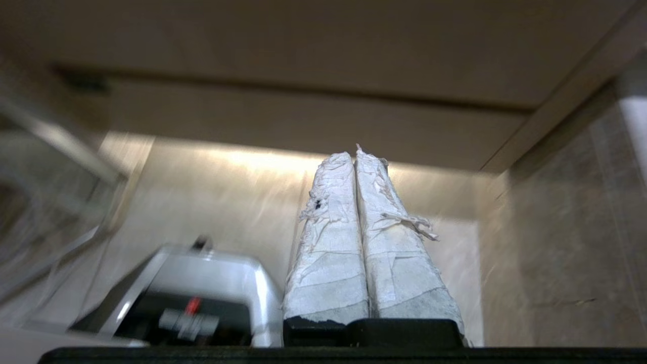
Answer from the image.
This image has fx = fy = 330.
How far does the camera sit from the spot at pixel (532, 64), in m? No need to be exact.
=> 0.52 metres
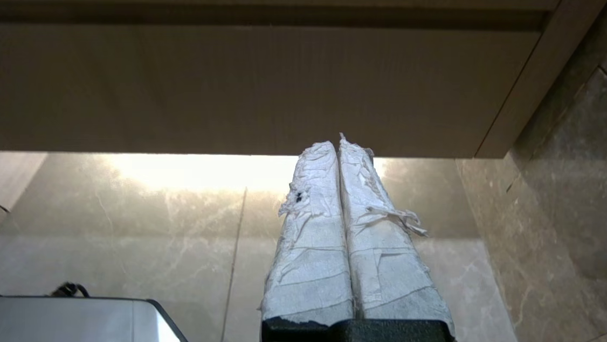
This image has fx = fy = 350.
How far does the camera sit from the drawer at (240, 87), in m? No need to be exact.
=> 0.58 metres
